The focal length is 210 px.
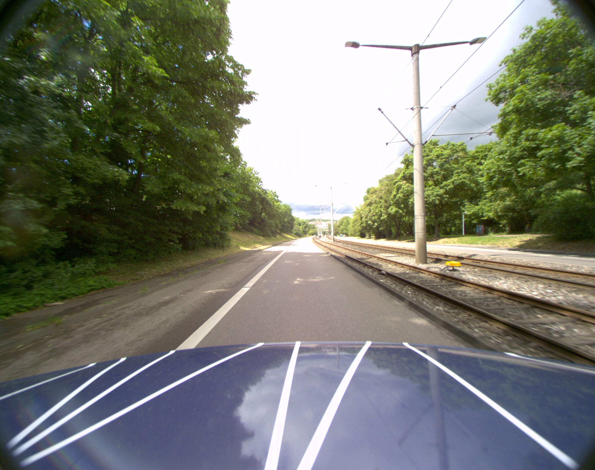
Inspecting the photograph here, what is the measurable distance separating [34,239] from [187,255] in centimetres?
1005

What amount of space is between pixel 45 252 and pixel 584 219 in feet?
82.4

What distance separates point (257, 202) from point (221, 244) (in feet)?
75.3

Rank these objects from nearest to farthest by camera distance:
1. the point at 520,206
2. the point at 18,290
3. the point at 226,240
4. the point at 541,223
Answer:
1. the point at 18,290
2. the point at 541,223
3. the point at 226,240
4. the point at 520,206

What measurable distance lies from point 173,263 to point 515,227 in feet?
133

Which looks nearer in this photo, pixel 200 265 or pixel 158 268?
pixel 158 268

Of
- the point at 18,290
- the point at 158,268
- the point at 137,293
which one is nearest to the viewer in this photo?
the point at 18,290

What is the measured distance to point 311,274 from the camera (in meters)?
8.91

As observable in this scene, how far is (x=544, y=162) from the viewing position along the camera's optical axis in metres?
10.3

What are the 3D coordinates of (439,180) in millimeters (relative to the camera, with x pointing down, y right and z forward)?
(-7354, 18484, 27329)

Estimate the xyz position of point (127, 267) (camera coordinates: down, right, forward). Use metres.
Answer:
(1.28, -7.31, 8.91)

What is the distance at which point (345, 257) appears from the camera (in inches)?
570

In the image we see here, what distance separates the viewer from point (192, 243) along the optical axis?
1459 cm

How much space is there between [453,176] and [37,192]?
106 ft

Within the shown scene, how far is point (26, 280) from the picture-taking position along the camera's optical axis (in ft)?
16.0

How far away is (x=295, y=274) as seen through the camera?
358 inches

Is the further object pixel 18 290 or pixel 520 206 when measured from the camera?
pixel 520 206

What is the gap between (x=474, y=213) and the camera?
37284 millimetres

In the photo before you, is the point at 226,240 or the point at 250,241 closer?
the point at 226,240

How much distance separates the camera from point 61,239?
519 centimetres

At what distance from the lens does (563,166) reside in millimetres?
8997

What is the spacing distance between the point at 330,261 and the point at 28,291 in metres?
11.5

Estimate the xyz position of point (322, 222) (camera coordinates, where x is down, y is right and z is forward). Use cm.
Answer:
(-503, 804, 7106)
